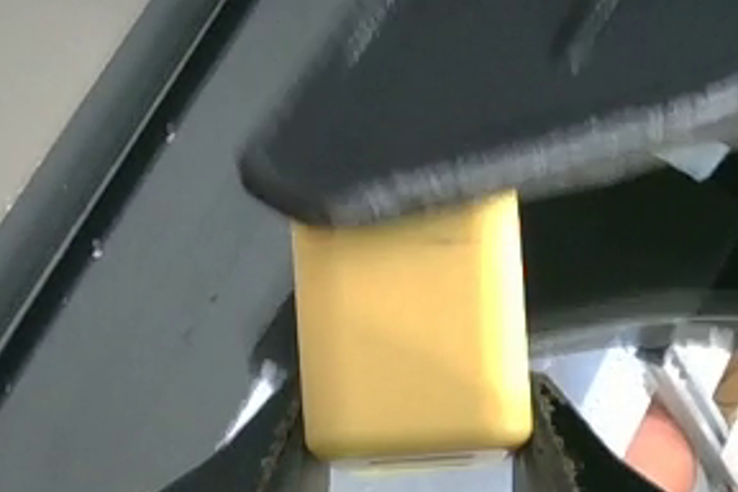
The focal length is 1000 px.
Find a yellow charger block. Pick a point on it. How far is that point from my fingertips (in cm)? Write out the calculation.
Where the fingertips would meet: pixel (419, 397), depth ≈ 14.9 cm
Yellow charger block: pixel (413, 354), depth ≈ 11.8 cm
Forward = object depth - fingertip depth = 11.8 - 14.9 = -3.1 cm
Right of the fingertips ≈ -0.1 cm
Down from the fingertips ≈ -0.9 cm
Distance = √(forward² + right² + down²) = √((-3.1)² + (-0.1)² + (-0.9)²) = 3.2 cm
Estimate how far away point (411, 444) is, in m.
0.117
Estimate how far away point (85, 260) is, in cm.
37.6
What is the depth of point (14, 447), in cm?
37.0
